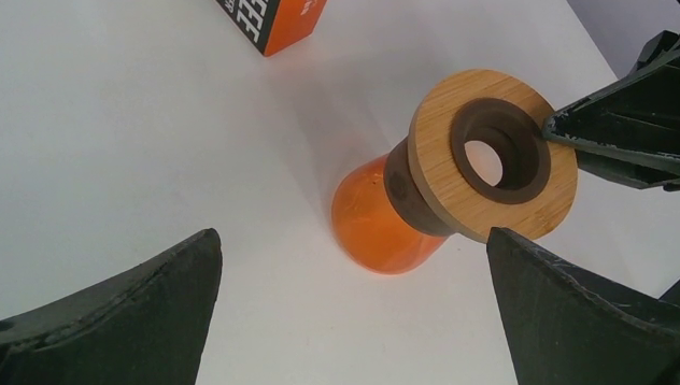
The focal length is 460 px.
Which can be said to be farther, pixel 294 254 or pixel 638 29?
pixel 638 29

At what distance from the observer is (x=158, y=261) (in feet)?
0.376

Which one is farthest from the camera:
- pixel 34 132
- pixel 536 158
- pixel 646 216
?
pixel 646 216

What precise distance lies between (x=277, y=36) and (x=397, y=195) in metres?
0.175

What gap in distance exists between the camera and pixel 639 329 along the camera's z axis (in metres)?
0.070

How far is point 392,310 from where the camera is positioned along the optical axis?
1.135 feet

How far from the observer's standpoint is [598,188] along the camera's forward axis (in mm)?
491

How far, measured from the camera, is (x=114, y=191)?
0.998 feet

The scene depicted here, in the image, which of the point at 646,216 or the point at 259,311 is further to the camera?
the point at 646,216

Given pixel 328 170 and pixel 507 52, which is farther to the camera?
pixel 507 52

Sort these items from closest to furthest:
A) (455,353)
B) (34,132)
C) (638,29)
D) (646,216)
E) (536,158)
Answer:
(536,158) → (34,132) → (455,353) → (646,216) → (638,29)

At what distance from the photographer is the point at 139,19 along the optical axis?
1.173ft

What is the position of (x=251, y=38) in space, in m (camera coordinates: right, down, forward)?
(-0.073, -0.127, 0.381)

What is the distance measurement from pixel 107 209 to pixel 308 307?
146 mm

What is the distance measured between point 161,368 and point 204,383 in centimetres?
19.5

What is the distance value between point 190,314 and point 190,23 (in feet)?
1.024

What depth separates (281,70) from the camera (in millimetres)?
390

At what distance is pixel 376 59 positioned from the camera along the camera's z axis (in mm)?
435

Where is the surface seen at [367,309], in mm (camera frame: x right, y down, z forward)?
(20, 85, 339)

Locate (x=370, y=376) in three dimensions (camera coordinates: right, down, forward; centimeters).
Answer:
(2.2, 12.8, 32.1)

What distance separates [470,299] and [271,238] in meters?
0.171

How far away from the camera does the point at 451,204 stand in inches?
9.01

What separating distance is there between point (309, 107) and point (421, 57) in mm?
145
